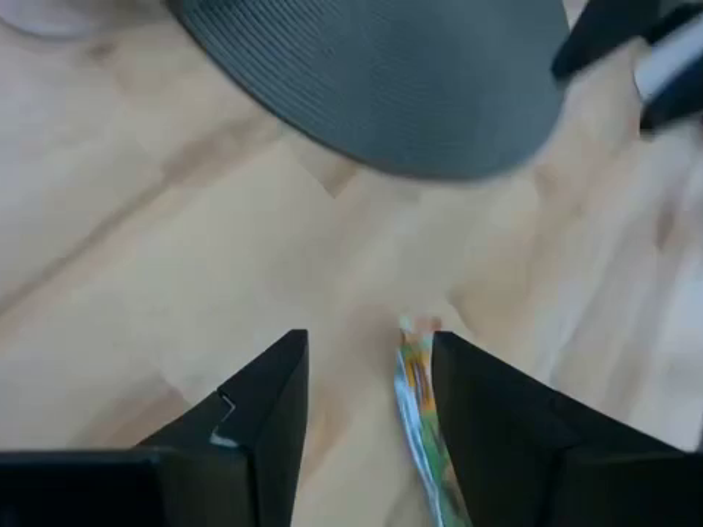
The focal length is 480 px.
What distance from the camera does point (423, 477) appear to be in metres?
0.235

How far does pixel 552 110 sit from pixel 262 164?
0.263 metres

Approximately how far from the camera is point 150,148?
222mm

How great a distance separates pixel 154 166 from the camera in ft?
0.722

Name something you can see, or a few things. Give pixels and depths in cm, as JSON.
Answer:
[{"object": "green bar", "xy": [416, 395], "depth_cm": 24.3}]

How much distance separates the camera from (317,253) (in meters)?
0.250

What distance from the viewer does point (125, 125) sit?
0.717 feet

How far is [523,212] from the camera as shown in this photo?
34.1 centimetres

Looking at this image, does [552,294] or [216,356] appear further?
[552,294]

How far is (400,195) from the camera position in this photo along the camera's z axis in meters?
0.290

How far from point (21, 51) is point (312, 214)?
15.4 centimetres

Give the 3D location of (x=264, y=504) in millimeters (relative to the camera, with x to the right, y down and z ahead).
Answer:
(-12, 33, 64)

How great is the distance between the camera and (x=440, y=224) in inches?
11.76

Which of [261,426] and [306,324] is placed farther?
[306,324]

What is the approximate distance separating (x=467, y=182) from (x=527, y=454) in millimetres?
274

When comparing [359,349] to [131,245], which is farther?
[359,349]

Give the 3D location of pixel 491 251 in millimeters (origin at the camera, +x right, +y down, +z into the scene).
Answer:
(91, -8, 315)

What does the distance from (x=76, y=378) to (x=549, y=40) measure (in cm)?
43.8
